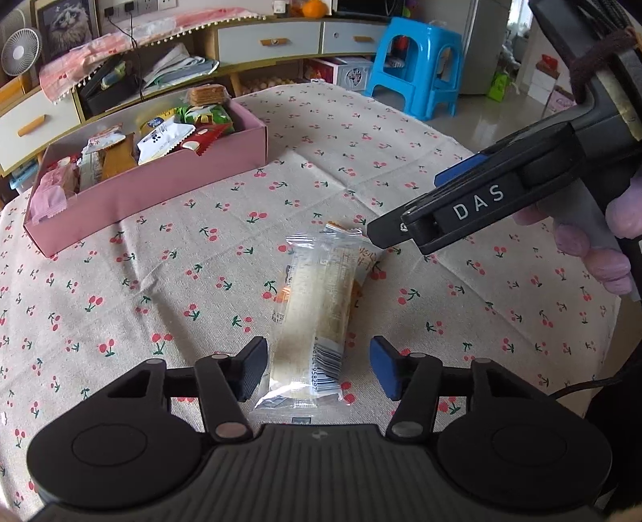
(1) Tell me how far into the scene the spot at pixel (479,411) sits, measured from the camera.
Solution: 6.1 cm
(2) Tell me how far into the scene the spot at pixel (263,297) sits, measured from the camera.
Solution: 19.5 cm
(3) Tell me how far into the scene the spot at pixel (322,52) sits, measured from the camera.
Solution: 107.4 cm
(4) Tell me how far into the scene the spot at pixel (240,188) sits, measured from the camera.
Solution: 26.4 cm
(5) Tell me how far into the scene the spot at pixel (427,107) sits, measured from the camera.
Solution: 111.3 cm
